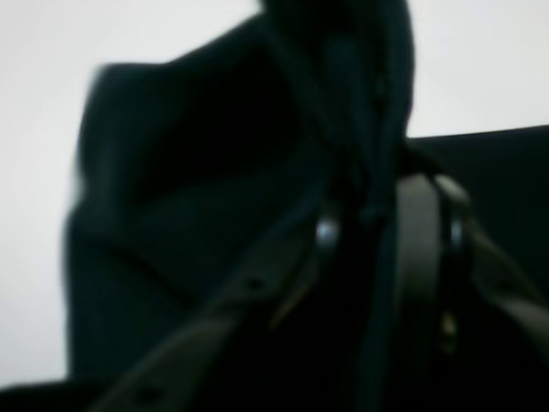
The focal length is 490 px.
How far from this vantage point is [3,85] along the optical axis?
0.933 ft

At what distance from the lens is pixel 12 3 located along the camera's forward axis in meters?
0.313

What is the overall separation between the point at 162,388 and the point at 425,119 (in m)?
0.188

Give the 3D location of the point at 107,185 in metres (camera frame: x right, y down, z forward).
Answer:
(-0.065, -0.008, 0.219)

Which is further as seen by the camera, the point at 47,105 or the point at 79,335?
the point at 47,105

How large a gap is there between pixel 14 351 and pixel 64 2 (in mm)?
191

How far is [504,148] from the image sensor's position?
0.649ft

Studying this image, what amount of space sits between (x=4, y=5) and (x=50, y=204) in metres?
0.137

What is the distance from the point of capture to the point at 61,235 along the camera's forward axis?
0.231 meters

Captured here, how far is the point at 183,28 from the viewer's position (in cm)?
28.0

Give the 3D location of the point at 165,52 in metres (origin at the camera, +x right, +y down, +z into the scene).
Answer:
(-0.053, -0.077, 0.274)

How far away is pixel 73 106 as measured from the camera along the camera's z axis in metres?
0.268

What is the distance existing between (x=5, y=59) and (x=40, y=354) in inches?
6.41

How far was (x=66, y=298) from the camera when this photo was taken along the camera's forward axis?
0.211 meters

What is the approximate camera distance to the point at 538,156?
0.192m

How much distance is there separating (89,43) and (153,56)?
0.119 ft

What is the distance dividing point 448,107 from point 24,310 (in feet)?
0.660

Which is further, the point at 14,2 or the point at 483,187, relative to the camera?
the point at 14,2

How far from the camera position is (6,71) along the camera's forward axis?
289 millimetres

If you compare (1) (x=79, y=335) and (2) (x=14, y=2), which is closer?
(1) (x=79, y=335)

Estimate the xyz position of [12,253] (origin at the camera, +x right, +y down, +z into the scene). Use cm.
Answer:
(-10.8, 2.1, 23.6)
